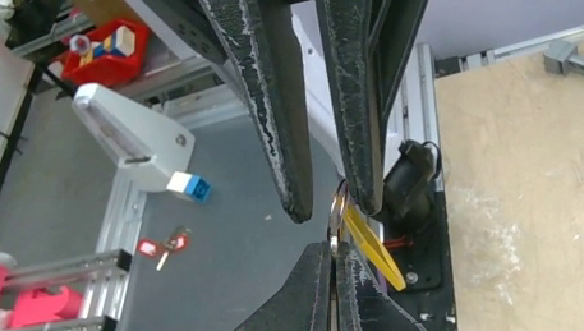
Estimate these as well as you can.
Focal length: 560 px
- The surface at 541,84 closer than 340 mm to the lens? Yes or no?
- no
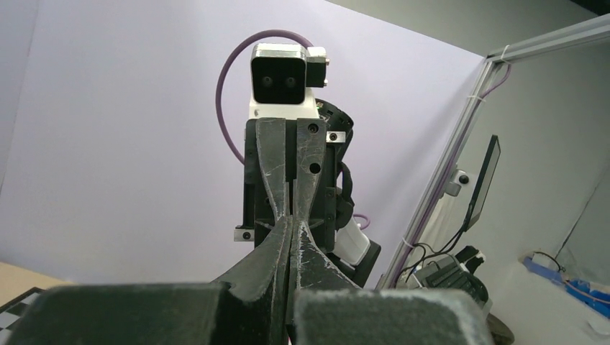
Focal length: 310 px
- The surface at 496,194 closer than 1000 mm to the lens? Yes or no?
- no
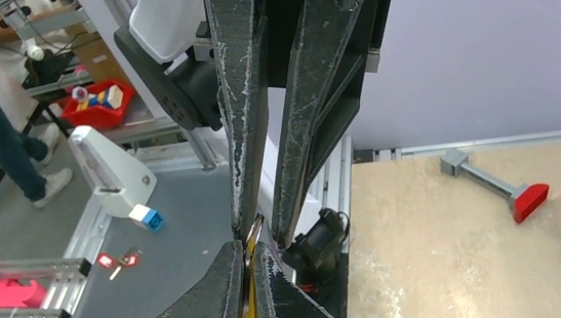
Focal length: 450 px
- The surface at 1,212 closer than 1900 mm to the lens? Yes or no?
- no
